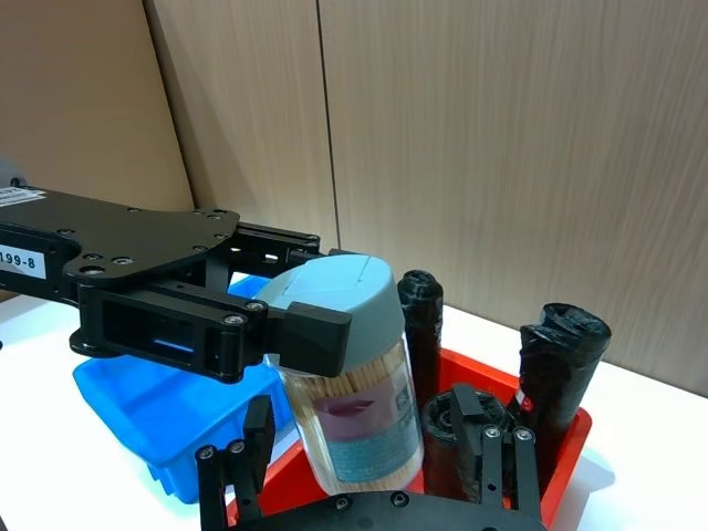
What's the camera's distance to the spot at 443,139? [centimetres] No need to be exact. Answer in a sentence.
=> The spot at 443,139 lies at roughly 50 centimeters from the camera.
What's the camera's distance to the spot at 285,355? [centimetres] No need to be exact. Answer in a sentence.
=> The spot at 285,355 lies at roughly 12 centimeters from the camera.
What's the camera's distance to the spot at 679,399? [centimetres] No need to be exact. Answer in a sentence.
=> The spot at 679,399 lies at roughly 44 centimeters from the camera.
